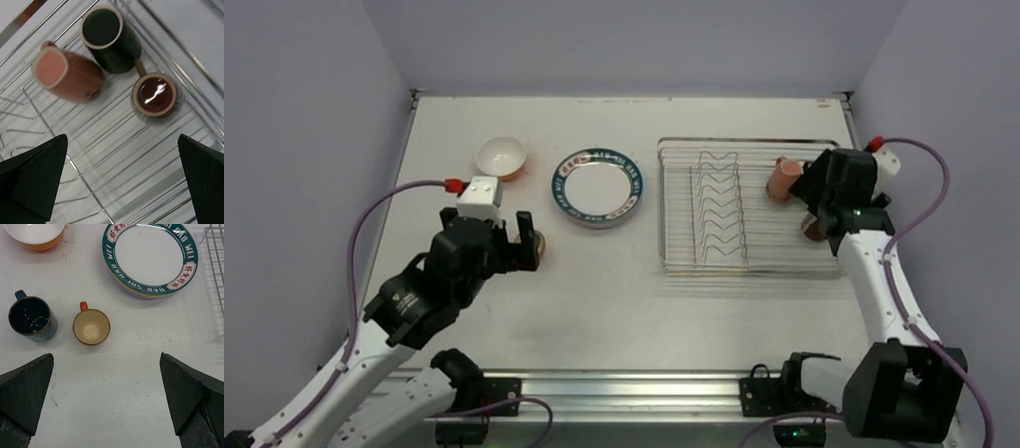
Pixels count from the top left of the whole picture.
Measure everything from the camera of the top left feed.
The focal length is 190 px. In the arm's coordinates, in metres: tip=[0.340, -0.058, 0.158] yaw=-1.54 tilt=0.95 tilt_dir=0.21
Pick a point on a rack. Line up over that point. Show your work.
Rack: at (109, 153)
Going straight down, the gripper lands at: (146, 128)
Error right in the image ≈ -0.058 m
Error up in the image ≈ -0.040 m
Image right, in the arm's axes = (cos(yaw), sin(yaw)) = (cos(-1.54), sin(-1.54)) = (0.031, -1.000)
Image up, in the arm's axes = (-sin(yaw), cos(yaw)) = (1.000, 0.031)
Move = error right × image right + error up × image up = -0.058 × (0.031, -1.000) + (-0.040) × (1.000, 0.031) = (-0.042, 0.057) m
Target = tip + move = (0.340, -0.058) + (-0.042, 0.057) = (0.298, -0.001) m
Length of the move = √((-0.042)² + 0.057²) = 0.071 m
Lined up already (within 0.02 m)? 0.071 ≥ 0.02, so no
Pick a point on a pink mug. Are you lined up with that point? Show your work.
Pink mug: at (66, 73)
Going straight down, the gripper lands at: (146, 128)
Error right in the image ≈ -0.069 m
Error up in the image ≈ 0.061 m
Image right, in the arm's axes = (cos(yaw), sin(yaw)) = (cos(-1.54), sin(-1.54)) = (0.031, -1.000)
Image up, in the arm's axes = (-sin(yaw), cos(yaw)) = (1.000, 0.031)
Move = error right × image right + error up × image up = -0.069 × (0.031, -1.000) + 0.061 × (1.000, 0.031) = (0.059, 0.071) m
Target = tip + move = (0.340, -0.058) + (0.059, 0.071) = (0.399, 0.013) m
Length of the move = √(0.059² + 0.071²) = 0.092 m
Lined up (within 0.02 m)? 0.092 ≥ 0.02, so no
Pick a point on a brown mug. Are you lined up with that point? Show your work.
Brown mug: at (154, 95)
Going straight down, the gripper lands at: (146, 128)
Error right in the image ≈ 0.023 m
Error up in the image ≈ 0.035 m
Image right, in the arm's axes = (cos(yaw), sin(yaw)) = (cos(-1.54), sin(-1.54)) = (0.031, -1.000)
Image up, in the arm's axes = (-sin(yaw), cos(yaw)) = (1.000, 0.031)
Move = error right × image right + error up × image up = 0.023 × (0.031, -1.000) + 0.035 × (1.000, 0.031) = (0.036, -0.022) m
Target = tip + move = (0.340, -0.058) + (0.036, -0.022) = (0.376, -0.080) m
Length of the move = √(0.036² + (-0.022)²) = 0.042 m
Lined up (within 0.02 m)? 0.042 ≥ 0.02, so no
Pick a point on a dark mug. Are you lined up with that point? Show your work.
Dark mug: at (109, 35)
Going straight down, the gripper lands at: (146, 128)
Error right in the image ≈ -0.023 m
Error up in the image ≈ 0.102 m
Image right, in the arm's axes = (cos(yaw), sin(yaw)) = (cos(-1.54), sin(-1.54)) = (0.031, -1.000)
Image up, in the arm's axes = (-sin(yaw), cos(yaw)) = (1.000, 0.031)
Move = error right × image right + error up × image up = -0.023 × (0.031, -1.000) + 0.102 × (1.000, 0.031) = (0.101, 0.026) m
Target = tip + move = (0.340, -0.058) + (0.101, 0.026) = (0.441, -0.032) m
Length of the move = √(0.101² + 0.026²) = 0.104 m
Lined up (within 0.02 m)? 0.104 ≥ 0.02, so no
